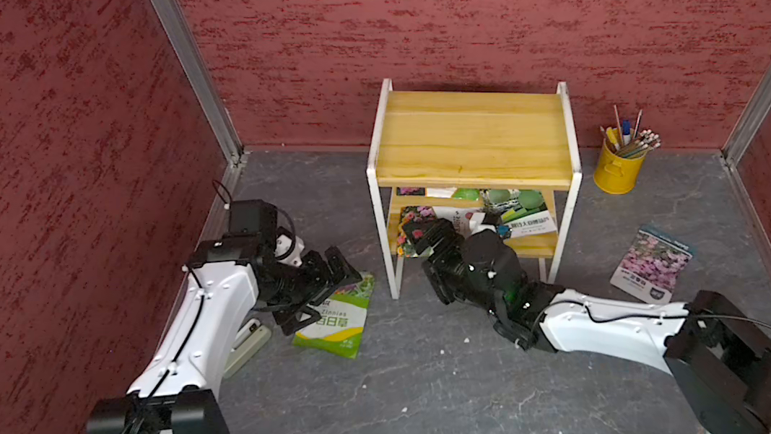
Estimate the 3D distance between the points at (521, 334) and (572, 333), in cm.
7.1
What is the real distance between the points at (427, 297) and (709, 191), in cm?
68.8
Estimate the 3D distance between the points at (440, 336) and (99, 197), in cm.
59.2
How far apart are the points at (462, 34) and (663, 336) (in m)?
0.714
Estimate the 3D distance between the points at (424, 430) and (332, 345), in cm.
21.9
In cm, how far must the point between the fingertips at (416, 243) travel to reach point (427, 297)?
17.2
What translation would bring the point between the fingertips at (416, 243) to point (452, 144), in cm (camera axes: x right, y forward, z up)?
6.0, -8.2, 15.4
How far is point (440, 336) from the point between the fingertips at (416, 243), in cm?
19.6
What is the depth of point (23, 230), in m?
0.672
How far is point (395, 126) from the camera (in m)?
0.806
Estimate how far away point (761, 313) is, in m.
0.987
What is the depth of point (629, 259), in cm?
104.3
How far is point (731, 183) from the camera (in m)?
1.222
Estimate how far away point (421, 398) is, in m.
0.873
